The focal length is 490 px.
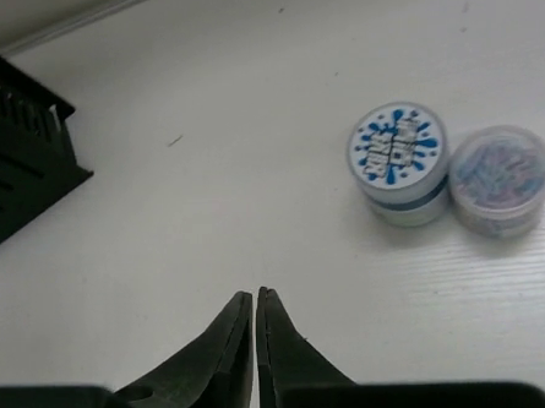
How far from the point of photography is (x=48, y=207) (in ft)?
1.720

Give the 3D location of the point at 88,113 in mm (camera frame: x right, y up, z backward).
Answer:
(-208, 102, -555)

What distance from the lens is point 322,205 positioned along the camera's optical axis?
391mm

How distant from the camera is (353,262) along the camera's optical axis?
0.363 meters

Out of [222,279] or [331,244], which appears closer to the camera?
[331,244]

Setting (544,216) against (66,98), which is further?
(66,98)

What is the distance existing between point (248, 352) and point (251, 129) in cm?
36.2

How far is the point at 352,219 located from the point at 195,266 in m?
0.143

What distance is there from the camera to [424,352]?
1.050 ft

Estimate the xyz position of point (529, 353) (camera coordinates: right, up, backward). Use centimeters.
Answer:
(16.1, -9.3, -29.4)

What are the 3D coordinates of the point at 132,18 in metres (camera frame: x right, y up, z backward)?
(-0.164, 0.217, -0.582)

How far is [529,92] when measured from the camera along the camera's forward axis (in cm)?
35.4

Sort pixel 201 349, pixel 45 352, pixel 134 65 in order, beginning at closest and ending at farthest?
1. pixel 201 349
2. pixel 45 352
3. pixel 134 65

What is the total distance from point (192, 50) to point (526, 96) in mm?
324

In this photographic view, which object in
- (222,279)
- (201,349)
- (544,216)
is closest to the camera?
(201,349)

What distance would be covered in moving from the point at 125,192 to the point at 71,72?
207 mm

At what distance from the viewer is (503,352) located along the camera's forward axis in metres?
0.300

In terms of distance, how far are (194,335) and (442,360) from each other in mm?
197

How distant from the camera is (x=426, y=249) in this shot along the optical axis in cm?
34.4

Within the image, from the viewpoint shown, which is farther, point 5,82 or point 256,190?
point 5,82

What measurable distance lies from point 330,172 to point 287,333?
30.4 centimetres

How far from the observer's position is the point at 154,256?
1.454 feet

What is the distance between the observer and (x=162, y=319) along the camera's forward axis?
0.416 m
